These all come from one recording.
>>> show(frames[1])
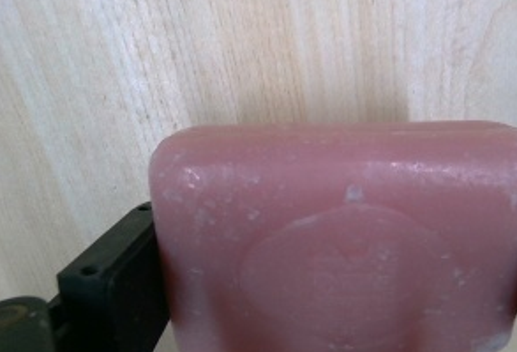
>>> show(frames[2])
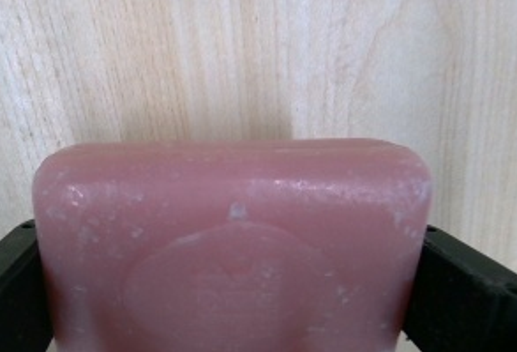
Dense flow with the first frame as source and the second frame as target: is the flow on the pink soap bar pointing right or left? left
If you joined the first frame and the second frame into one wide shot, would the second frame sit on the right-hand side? yes
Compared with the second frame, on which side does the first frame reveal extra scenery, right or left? left
